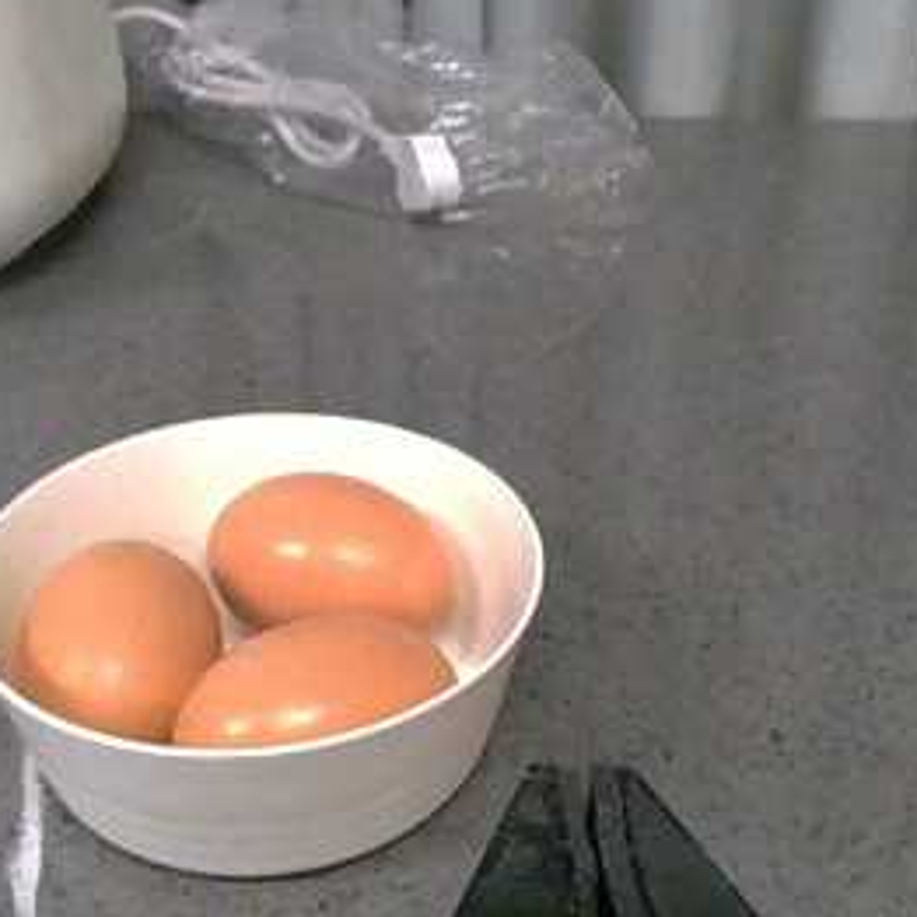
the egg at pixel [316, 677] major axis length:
0.050 m
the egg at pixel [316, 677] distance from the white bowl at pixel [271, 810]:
0.025 m
